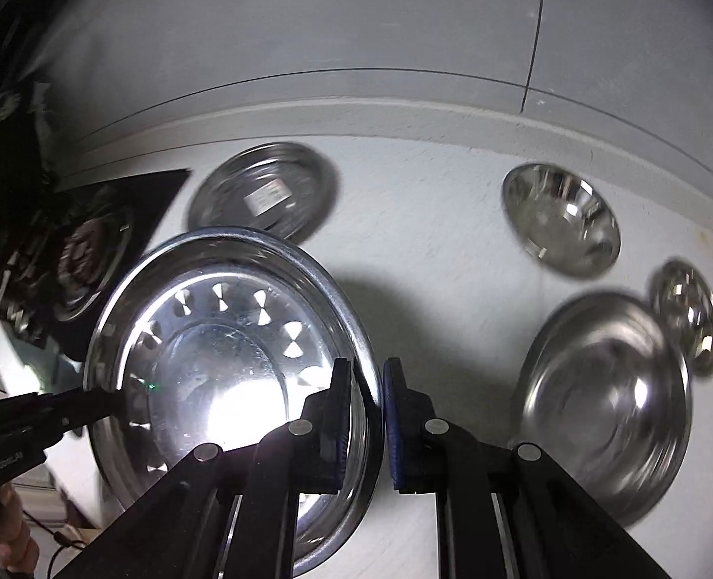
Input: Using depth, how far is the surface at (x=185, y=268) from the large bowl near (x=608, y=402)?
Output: About 30.6 cm
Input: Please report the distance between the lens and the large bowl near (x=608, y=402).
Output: About 16.5 cm
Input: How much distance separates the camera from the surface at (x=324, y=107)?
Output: About 32.9 cm
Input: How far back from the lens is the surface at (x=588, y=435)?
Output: About 15.9 cm
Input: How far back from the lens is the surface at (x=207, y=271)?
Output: About 15.0 cm
